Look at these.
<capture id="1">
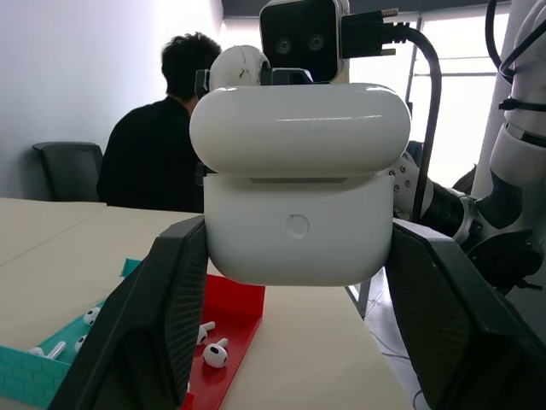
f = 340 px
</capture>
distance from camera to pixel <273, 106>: 3 inches
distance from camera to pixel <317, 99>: 3 inches
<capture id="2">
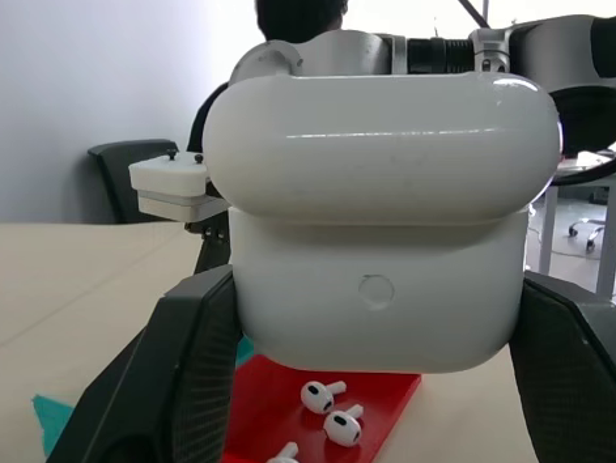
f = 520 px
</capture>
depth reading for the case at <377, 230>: 3 inches
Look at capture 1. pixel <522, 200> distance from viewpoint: 11 inches
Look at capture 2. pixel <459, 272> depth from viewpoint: 3 inches
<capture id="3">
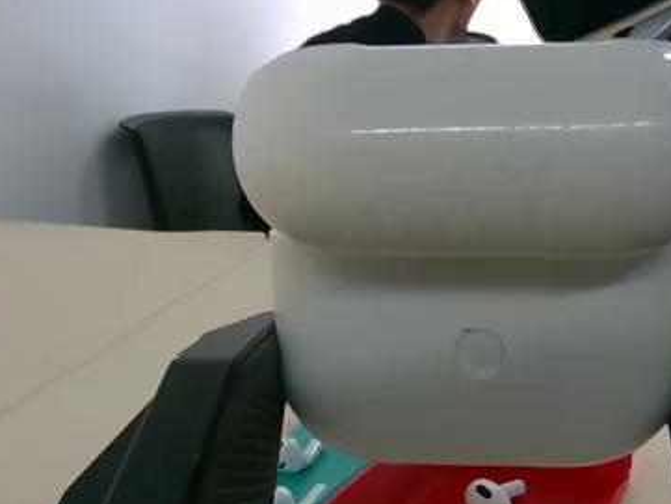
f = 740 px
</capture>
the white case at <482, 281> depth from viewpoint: 3 inches
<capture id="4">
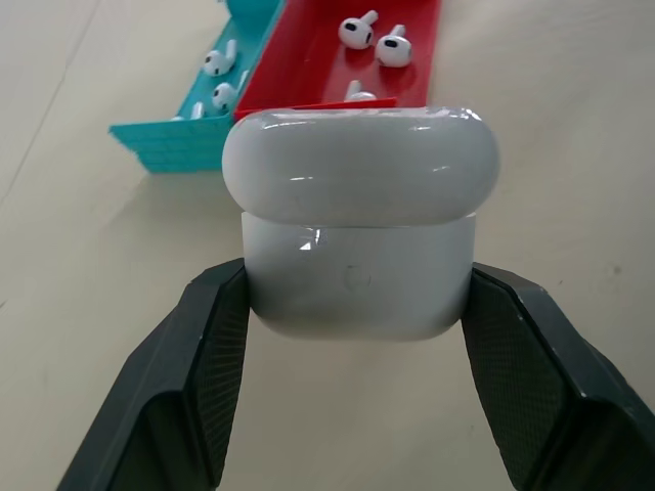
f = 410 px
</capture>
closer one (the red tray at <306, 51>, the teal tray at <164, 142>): the teal tray
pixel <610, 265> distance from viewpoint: 5 inches
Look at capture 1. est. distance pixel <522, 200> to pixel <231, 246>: 12 inches
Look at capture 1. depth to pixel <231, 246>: 3 inches
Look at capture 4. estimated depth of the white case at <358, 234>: 3 inches
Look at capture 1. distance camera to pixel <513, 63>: 11 inches
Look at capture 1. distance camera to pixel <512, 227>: 11 inches
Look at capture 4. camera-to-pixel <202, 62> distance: 13 inches
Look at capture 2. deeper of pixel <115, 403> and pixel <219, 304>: pixel <219, 304>
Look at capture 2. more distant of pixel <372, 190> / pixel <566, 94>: pixel <566, 94>
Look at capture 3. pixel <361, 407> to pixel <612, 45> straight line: 2 inches
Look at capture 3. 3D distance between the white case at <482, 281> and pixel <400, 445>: 1 inch
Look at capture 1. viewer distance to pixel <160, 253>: 3 inches
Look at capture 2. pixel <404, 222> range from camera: 3 inches
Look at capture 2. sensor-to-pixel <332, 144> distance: 3 inches
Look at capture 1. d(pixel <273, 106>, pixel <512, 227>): 12 inches
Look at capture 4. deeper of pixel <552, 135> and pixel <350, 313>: pixel <552, 135>
